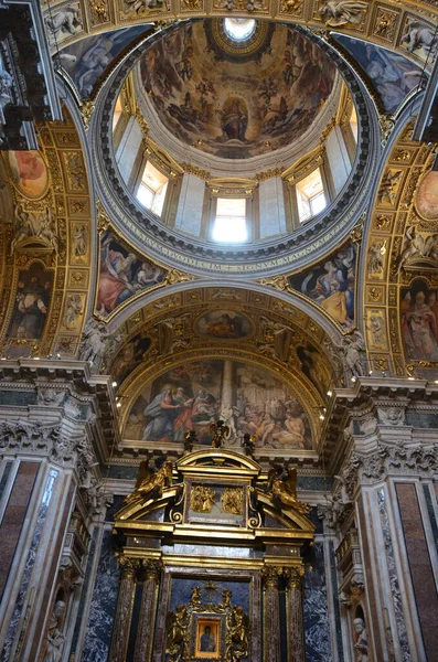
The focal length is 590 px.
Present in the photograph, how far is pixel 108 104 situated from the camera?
15.0 m

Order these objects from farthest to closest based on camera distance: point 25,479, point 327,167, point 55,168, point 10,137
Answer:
1. point 327,167
2. point 55,168
3. point 25,479
4. point 10,137

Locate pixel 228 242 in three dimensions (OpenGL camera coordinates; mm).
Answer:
(313, 2800, -18500)

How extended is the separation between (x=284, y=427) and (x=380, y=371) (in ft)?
13.7

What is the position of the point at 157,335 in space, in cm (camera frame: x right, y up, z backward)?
(-193, -16, -1833)

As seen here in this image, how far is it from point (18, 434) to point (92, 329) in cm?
358

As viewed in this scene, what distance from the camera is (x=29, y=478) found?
1252 cm

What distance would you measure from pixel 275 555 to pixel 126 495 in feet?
14.4

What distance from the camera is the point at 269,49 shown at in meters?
21.5

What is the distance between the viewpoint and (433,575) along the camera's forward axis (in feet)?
37.4

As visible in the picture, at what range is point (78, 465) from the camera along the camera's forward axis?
13609mm

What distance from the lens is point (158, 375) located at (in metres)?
19.0

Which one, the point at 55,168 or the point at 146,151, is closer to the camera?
the point at 55,168

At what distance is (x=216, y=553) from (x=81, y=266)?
834 centimetres

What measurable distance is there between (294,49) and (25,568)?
60.0 ft

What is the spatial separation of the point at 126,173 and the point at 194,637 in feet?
42.3

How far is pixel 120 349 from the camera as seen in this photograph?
17.1 m

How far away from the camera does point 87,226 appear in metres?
15.9

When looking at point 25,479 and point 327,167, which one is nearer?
point 25,479

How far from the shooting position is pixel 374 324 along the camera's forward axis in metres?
15.8

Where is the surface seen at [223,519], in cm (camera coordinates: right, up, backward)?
(12, -493, -1538)

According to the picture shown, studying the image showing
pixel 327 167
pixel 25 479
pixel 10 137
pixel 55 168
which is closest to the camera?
pixel 10 137
